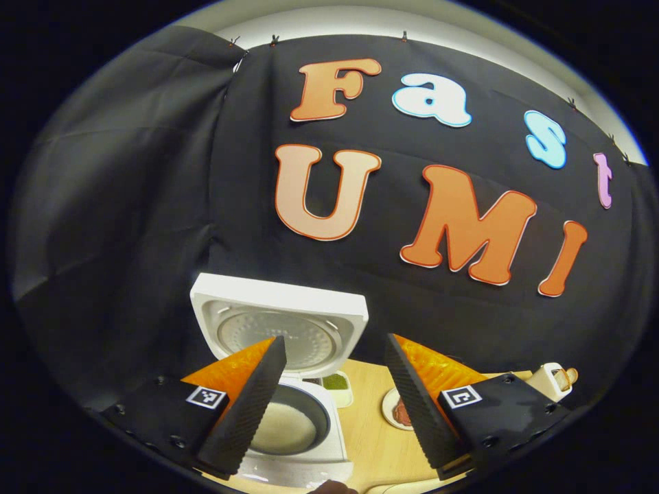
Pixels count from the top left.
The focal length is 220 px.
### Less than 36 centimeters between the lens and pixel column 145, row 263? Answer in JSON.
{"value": false}

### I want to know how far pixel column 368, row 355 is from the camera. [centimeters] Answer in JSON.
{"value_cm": 66.8}

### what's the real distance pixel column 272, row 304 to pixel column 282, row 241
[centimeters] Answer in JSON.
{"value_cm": 51.3}

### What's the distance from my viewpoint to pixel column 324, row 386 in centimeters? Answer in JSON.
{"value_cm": 49.3}

